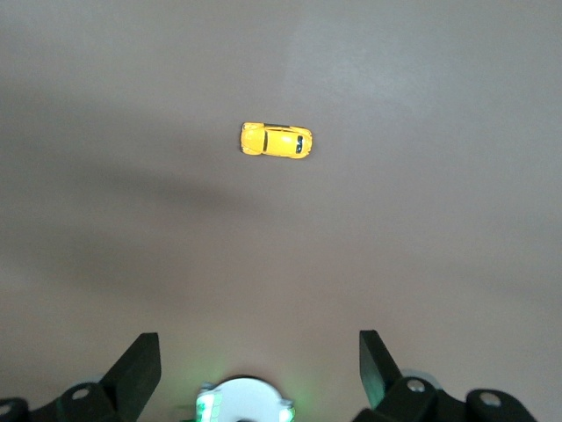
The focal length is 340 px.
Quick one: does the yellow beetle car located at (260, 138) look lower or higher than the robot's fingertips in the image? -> The yellow beetle car located at (260, 138) is higher in the image.
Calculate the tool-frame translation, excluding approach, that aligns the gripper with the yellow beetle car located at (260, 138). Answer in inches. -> You'd move 0.7 inches to the left and 5.0 inches up.
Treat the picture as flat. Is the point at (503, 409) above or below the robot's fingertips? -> In the picture, the point at (503, 409) is below the robot's fingertips.
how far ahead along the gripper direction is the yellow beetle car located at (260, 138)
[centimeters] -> Around 34.3 centimeters forward.
